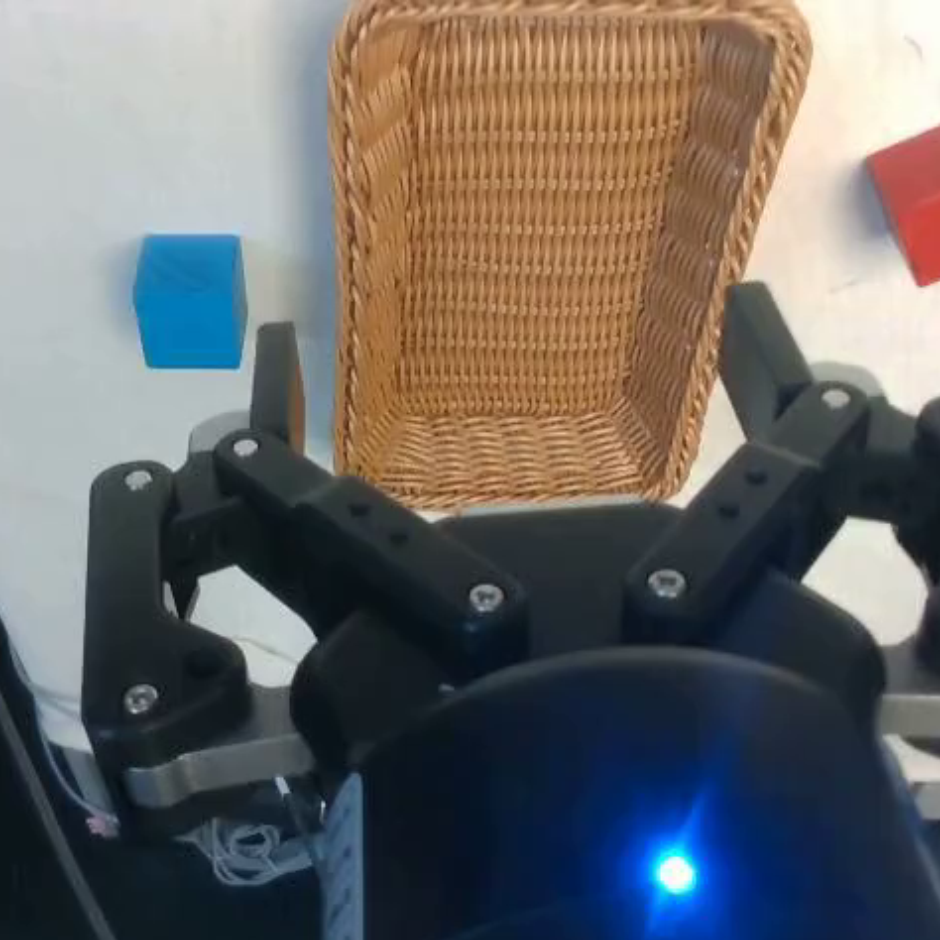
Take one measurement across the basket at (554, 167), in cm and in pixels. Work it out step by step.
Actual span: about 18.6 cm
Edges: (338, 254), (746, 254)
Span in the image = 746 - 338 = 408 px
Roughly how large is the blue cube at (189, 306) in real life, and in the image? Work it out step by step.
Actual span: about 6.8 cm
Edges: (189, 234), (189, 367)
Span in the image = 367 - 234 = 133 px
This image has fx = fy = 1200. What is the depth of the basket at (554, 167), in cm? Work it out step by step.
Distance from the camera = focal length * actual span / span in the image = 1200 * 18.6 / 408 = 54.7 cm
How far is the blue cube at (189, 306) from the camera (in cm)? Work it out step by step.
Distance from the camera = focal length * actual span / span in the image = 1200 * 6.8 / 133 = 61.4 cm
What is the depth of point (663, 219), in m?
0.60
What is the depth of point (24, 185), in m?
0.61
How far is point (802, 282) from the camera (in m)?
0.64
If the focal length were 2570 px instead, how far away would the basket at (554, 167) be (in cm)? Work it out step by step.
Distance from the camera = focal length * actual span / span in the image = 2570 * 18.6 / 408 = 117.2 cm
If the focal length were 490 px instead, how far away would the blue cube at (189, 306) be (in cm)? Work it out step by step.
Distance from the camera = focal length * actual span / span in the image = 490 * 6.8 / 133 = 25.1 cm
